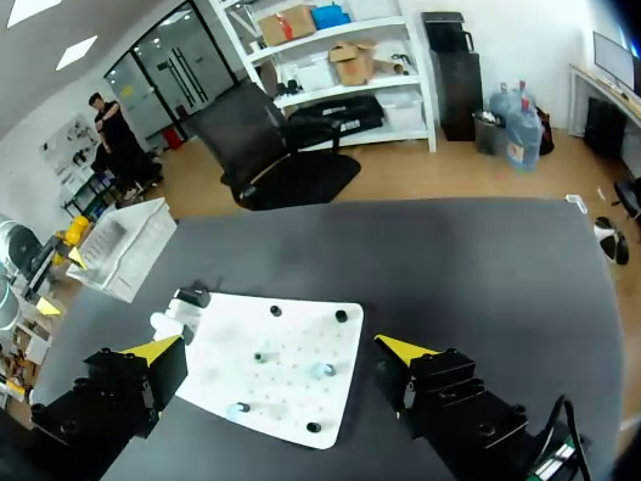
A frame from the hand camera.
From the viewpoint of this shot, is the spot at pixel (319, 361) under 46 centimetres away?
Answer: Yes
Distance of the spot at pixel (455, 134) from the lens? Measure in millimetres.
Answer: I'd estimate 1661 millimetres.
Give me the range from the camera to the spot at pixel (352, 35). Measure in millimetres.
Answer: Approximately 1470 millimetres.
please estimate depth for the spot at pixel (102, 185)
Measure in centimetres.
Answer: That's 293.2 centimetres.
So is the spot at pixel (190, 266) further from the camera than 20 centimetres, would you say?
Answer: Yes
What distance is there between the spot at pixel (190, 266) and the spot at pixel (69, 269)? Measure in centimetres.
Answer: I get 44.9 centimetres.
